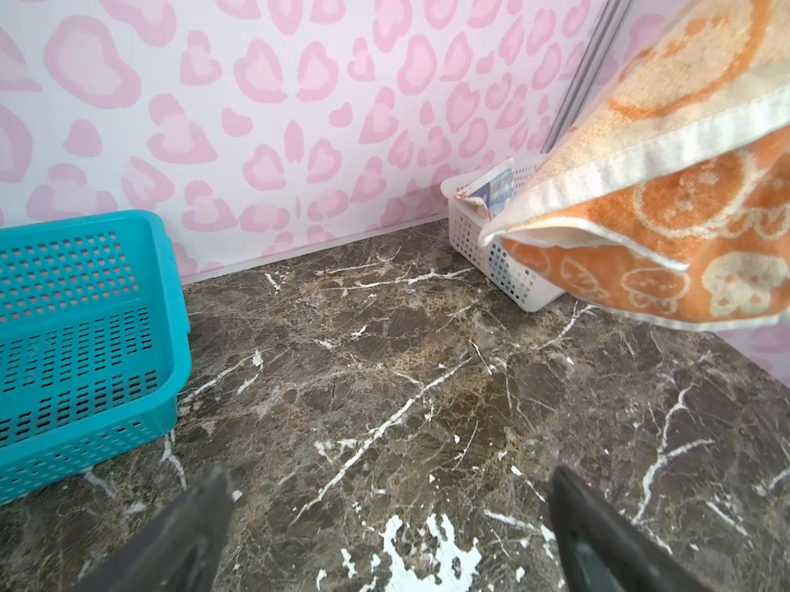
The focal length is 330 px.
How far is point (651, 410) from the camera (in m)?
0.438
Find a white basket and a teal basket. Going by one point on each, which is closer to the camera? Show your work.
White basket: pixel (522, 284), depth ≈ 49.4 cm
Teal basket: pixel (58, 360), depth ≈ 36.6 cm
Compare the depths: 36.6 < 49.4
Closer: teal basket
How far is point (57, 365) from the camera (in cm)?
36.3
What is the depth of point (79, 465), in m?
0.289
